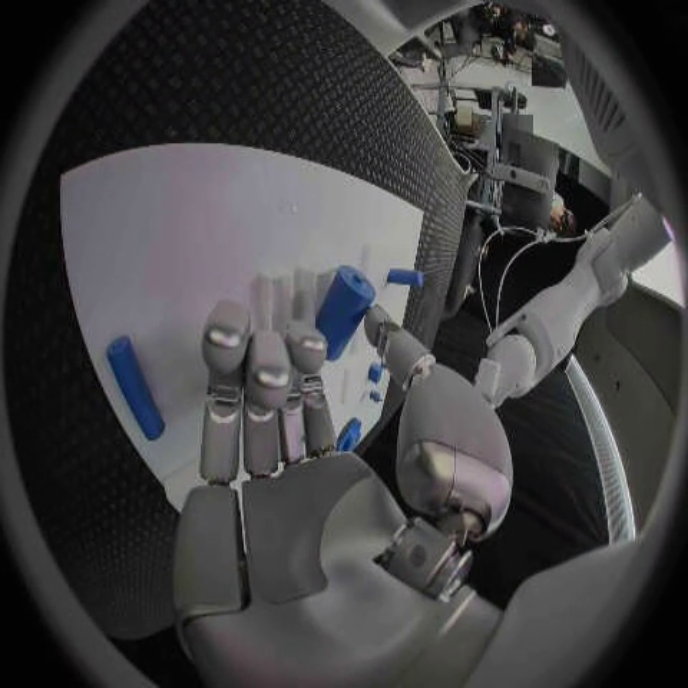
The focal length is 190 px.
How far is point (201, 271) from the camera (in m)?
0.09
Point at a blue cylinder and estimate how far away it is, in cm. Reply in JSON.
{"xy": [350, 294], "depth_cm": 14.6}
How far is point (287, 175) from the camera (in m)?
0.11
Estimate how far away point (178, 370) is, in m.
0.10
